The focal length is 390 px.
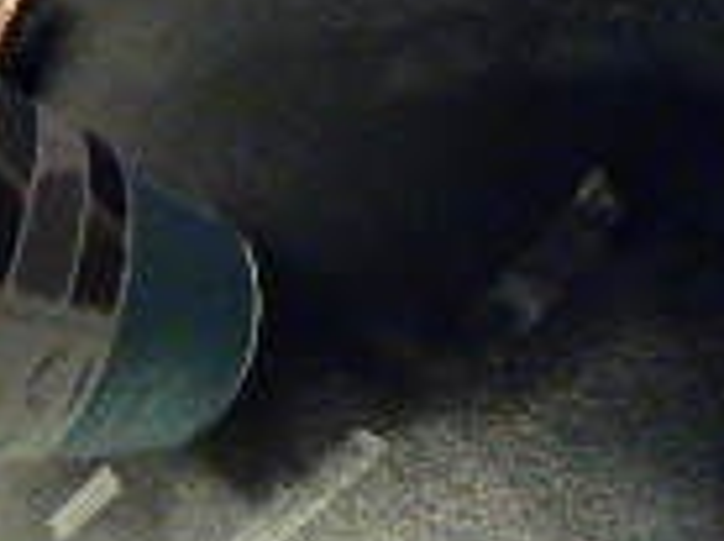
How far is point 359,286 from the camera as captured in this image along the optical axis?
3.58 inches

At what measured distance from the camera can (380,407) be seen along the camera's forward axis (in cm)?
8.4

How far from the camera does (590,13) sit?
0.279 feet

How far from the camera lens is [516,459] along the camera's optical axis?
0.07 metres

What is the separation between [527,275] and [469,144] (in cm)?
3.3

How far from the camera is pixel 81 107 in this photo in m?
0.16

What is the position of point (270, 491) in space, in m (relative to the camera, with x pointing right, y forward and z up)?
(-0.020, 0.086, -0.053)

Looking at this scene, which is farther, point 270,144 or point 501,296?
point 270,144

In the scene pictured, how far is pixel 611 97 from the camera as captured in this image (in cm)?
8.0

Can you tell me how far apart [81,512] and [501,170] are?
6.45 inches

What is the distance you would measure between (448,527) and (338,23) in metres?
0.14

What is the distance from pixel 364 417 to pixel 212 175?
0.270ft

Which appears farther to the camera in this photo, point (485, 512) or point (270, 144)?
point (270, 144)

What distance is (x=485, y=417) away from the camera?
0.251 ft

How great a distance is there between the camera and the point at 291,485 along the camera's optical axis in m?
0.09

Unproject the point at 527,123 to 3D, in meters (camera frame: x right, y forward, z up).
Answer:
(0.040, 0.086, 0.033)

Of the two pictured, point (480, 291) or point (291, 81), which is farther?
point (291, 81)

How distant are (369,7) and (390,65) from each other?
2.7 centimetres

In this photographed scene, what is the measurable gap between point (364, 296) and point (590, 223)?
0.167 ft

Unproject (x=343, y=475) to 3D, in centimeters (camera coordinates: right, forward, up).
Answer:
(-0.3, 8.2, -4.5)

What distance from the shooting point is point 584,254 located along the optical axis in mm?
77
